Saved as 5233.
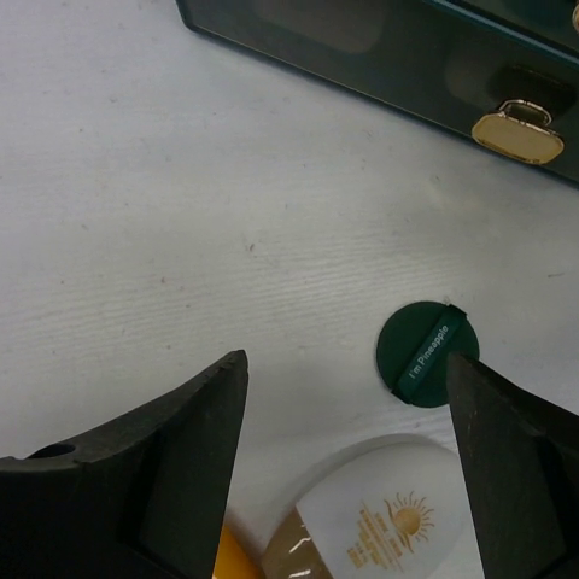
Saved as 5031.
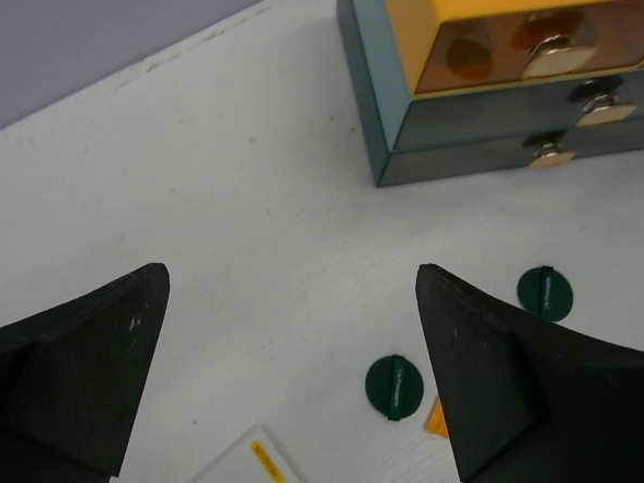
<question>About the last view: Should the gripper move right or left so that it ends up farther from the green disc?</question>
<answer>left</answer>
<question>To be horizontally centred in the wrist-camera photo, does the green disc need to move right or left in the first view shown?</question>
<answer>left</answer>
